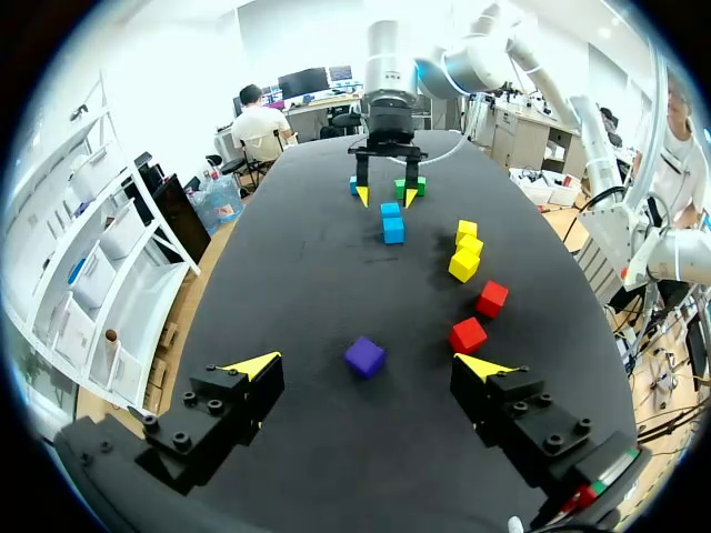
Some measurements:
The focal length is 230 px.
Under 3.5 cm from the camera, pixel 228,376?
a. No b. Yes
a
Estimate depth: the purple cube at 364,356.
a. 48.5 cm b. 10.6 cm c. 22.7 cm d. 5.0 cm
c
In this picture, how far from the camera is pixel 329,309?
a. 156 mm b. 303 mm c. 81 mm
b
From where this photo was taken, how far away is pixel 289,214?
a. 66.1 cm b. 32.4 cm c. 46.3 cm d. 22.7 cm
c
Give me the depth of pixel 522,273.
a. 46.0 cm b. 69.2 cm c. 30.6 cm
c
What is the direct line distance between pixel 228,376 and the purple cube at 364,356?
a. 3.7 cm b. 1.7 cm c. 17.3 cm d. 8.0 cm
c
